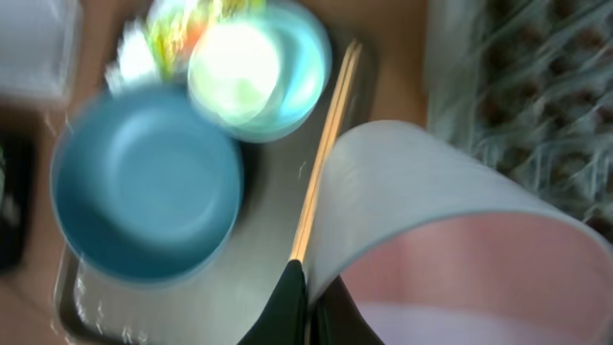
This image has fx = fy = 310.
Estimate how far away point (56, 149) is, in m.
0.374
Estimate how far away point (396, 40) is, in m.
0.331
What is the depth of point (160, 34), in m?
0.319
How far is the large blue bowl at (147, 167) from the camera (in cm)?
31.8
